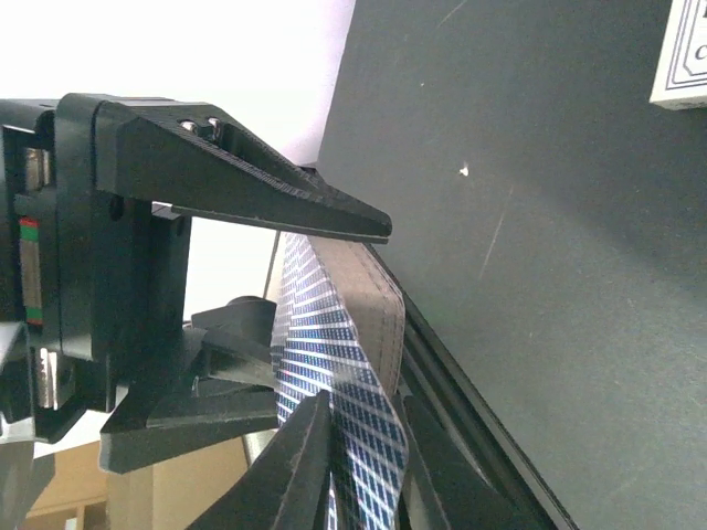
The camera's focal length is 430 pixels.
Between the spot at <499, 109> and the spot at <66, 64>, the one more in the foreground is the spot at <499, 109>.
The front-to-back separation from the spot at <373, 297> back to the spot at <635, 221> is 9.4 centimeters.
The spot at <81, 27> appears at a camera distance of 42.2 centimeters.
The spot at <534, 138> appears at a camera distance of 23.9 centimeters.
